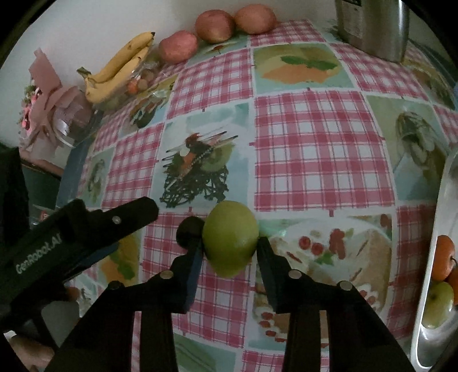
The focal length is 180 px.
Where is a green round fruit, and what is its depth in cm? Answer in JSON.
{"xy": [231, 230], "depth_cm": 11.1}
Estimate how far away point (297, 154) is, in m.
0.138
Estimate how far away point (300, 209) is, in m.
0.127
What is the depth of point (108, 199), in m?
0.233
